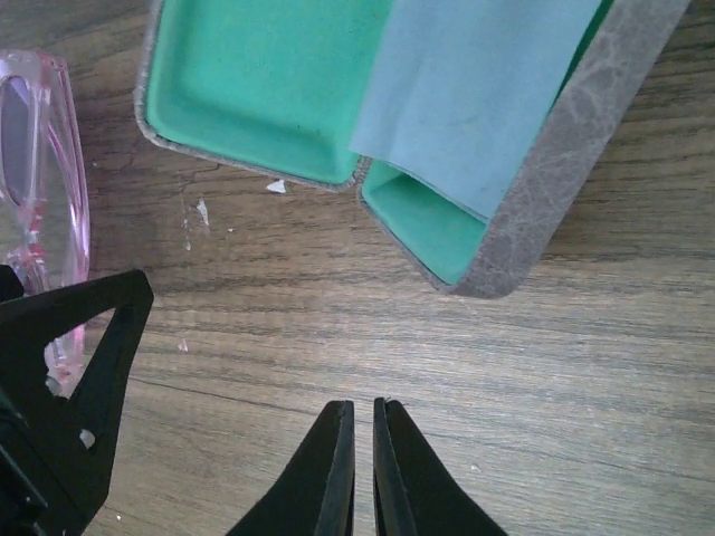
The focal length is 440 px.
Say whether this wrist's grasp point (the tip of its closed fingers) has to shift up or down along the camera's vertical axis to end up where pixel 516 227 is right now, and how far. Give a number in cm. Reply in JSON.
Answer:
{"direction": "up", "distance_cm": 4.2}

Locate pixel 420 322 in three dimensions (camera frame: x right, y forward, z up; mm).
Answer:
(23, 154, -19)

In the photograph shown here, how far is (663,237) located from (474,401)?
7.8 centimetres

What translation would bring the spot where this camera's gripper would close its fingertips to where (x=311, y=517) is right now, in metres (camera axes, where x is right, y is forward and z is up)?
(-0.007, -0.042, 0.004)

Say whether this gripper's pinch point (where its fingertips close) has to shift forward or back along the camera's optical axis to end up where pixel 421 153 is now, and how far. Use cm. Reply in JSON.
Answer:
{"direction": "forward", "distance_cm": 2.8}

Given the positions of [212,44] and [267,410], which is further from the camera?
[267,410]

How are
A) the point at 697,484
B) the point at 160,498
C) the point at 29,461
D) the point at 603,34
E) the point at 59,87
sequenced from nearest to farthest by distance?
the point at 603,34
the point at 29,461
the point at 697,484
the point at 59,87
the point at 160,498

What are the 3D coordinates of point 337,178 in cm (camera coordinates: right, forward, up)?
(-0.6, 13.9, 2.9)

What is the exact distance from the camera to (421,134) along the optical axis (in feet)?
0.399

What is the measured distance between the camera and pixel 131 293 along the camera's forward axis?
0.161 meters

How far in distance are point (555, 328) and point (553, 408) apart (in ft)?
0.091

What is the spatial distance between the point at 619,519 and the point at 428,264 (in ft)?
0.390

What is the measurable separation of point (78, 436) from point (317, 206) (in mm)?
102

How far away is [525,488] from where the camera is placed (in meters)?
0.153

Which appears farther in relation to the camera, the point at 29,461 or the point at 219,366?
the point at 219,366

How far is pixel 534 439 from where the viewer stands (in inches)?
5.84

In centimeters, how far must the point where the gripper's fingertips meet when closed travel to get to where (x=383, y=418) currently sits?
1.3

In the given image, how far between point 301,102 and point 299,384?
0.109m

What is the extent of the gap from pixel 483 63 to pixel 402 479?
9.5 centimetres

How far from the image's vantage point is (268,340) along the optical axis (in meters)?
0.179

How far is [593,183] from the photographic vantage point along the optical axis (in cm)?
12.6

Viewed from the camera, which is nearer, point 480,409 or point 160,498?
point 480,409

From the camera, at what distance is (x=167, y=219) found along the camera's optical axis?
185 mm

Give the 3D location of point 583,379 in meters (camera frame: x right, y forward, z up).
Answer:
(0.073, 0.138, -0.036)

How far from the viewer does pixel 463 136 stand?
0.368 ft

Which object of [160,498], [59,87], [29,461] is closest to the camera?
[29,461]

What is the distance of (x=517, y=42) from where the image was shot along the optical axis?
10.1 cm
